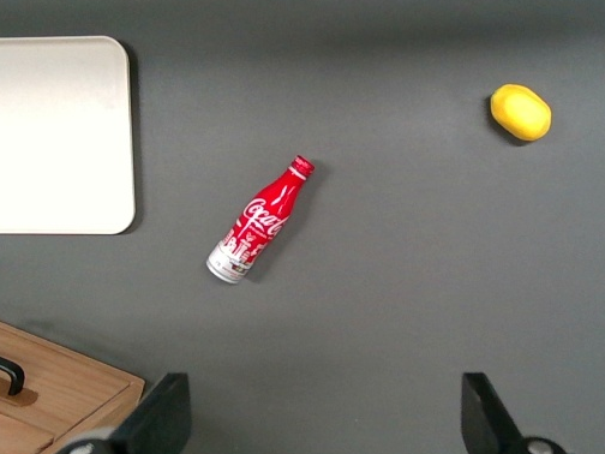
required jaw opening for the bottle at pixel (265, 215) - 5 cm
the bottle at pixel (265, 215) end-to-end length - 19 cm
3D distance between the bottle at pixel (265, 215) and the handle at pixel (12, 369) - 35 cm
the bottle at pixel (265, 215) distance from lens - 58 cm
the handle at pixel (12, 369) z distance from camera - 55 cm
